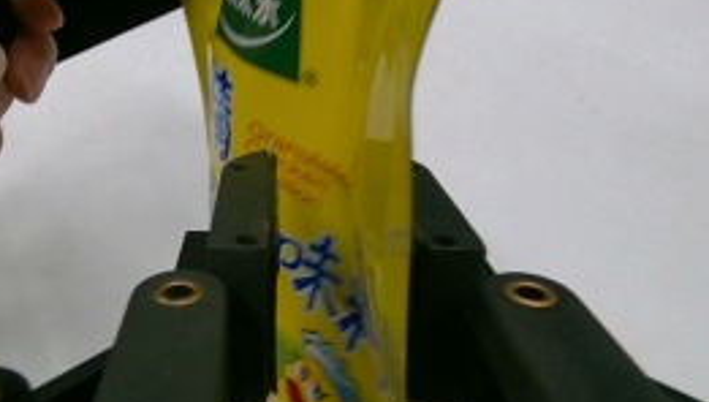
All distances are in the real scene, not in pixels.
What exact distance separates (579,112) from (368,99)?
0.912 ft

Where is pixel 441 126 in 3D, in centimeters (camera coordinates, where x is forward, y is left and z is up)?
(33.7, -4.7, 4.2)

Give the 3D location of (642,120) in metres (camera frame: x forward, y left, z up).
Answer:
(0.322, -0.144, 0.041)

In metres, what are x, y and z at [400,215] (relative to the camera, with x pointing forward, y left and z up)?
(0.081, -0.006, -0.002)

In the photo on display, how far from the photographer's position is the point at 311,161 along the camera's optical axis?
0.309 feet

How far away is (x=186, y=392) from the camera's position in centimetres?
5.6

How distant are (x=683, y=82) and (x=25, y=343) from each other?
359 mm

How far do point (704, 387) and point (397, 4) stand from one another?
19.9cm

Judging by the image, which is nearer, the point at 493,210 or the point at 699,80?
the point at 493,210

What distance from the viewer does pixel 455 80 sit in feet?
1.21

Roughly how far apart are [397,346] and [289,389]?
0.04 m

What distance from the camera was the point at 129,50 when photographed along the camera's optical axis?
0.46 m

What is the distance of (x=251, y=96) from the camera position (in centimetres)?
10.8

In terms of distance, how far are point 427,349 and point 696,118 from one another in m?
0.29

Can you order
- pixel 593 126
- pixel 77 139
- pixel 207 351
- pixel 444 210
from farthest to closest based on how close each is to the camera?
pixel 77 139, pixel 593 126, pixel 444 210, pixel 207 351

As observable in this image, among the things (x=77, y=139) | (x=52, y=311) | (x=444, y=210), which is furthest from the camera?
(x=77, y=139)

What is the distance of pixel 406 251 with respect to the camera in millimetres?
81

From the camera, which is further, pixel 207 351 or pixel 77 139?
pixel 77 139

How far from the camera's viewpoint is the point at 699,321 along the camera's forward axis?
23.5 cm

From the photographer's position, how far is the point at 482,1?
0.44 m

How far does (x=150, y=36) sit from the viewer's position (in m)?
0.47

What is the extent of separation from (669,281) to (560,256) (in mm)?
39
